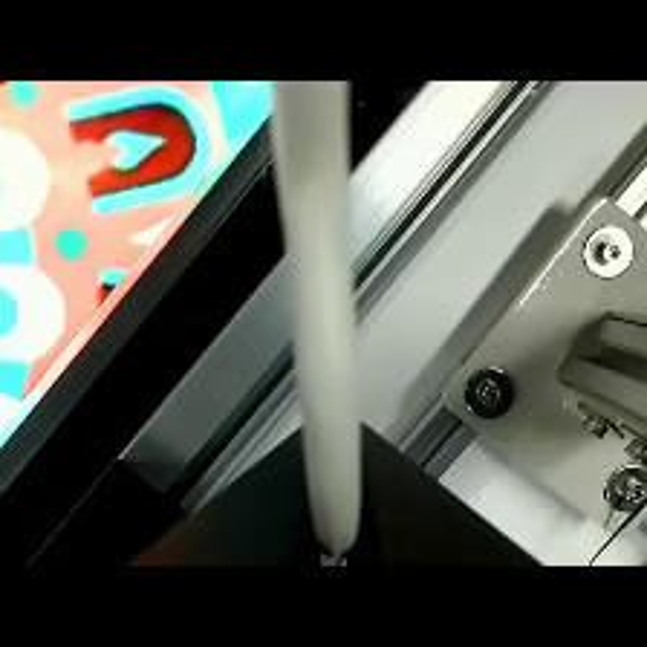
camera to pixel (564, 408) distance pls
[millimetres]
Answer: The camera is 249 millimetres from pixel (564, 408).
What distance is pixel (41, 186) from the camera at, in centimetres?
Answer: I'd estimate 27.3 centimetres.
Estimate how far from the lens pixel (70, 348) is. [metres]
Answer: About 0.281 metres.
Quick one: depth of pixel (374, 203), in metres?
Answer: Around 0.273 metres.
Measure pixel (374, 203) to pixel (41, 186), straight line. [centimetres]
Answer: I'd say 13.1 centimetres.
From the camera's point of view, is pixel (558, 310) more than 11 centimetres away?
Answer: Yes.
